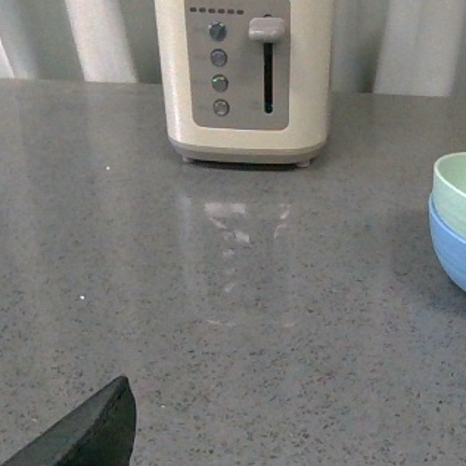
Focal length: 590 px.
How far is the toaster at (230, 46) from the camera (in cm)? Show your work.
Physical size: about 14.4 cm
Edges: (160, 44), (331, 50)
Size in the image = sqrt((331 - 160)^2 + (50 - 44)^2) = 171 px
Depth = focal length * physical size / size in the image = 590 * 14.4 / 171 = 49.7 cm
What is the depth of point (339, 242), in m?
0.449
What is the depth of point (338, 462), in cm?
27.2
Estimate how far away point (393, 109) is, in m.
0.756
